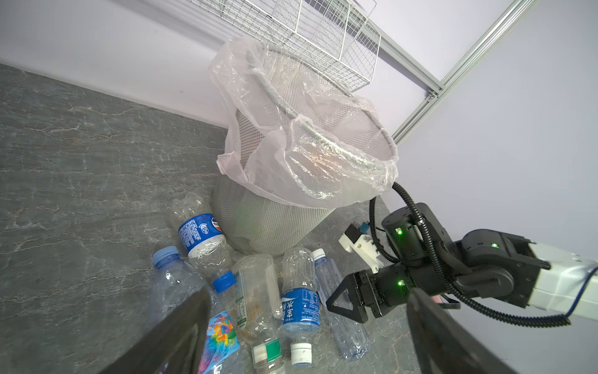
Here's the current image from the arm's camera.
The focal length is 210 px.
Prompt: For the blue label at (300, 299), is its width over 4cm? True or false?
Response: True

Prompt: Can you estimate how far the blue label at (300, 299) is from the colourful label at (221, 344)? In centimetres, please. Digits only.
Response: 12.5

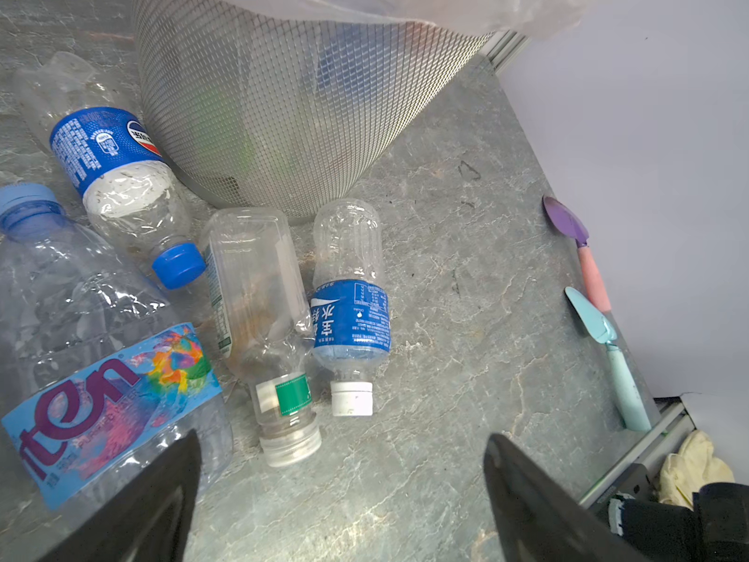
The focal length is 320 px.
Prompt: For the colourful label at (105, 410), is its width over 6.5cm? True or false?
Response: False

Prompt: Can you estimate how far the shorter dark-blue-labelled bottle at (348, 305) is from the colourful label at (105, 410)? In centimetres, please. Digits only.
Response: 15.2

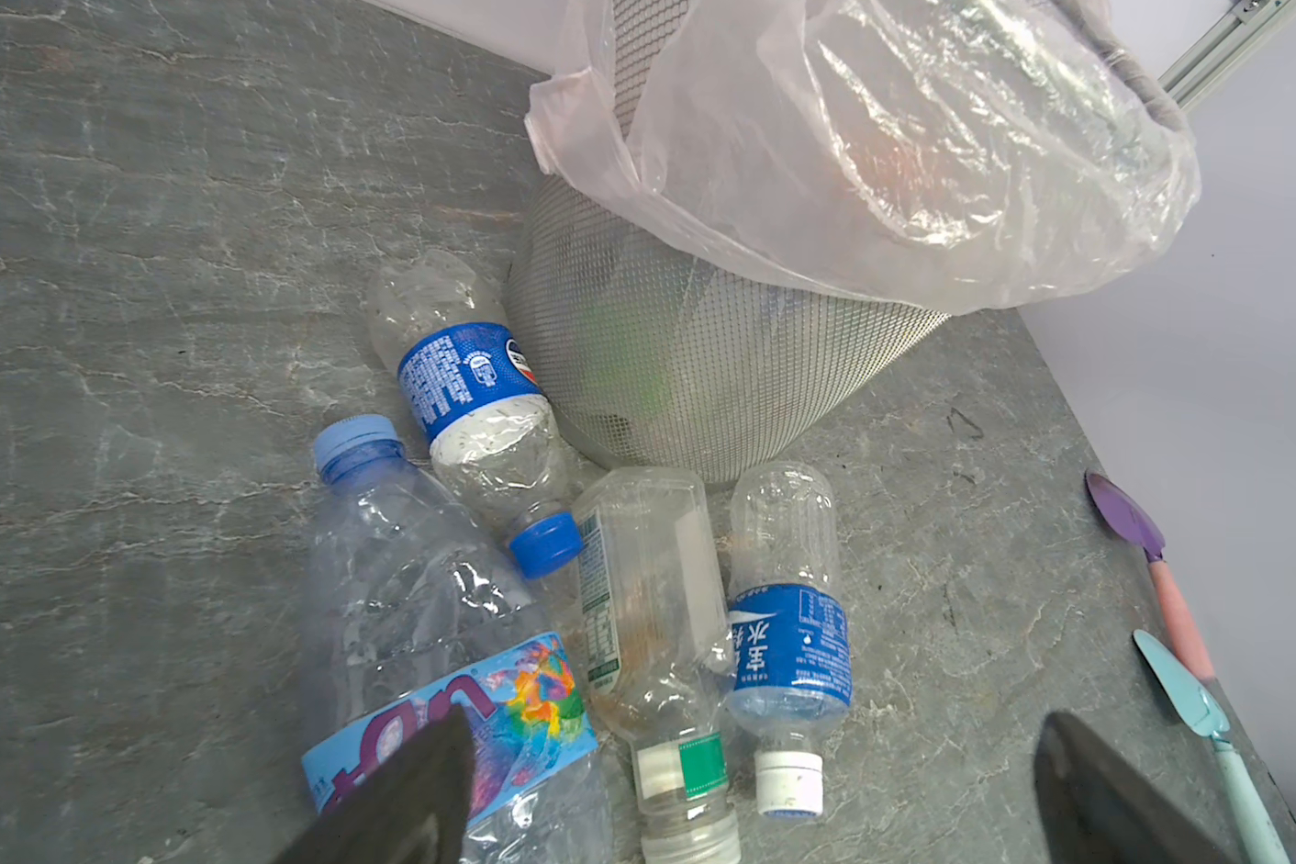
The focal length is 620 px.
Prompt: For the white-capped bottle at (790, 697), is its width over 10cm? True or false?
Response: False

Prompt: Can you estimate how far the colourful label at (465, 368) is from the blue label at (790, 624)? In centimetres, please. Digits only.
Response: 19.0

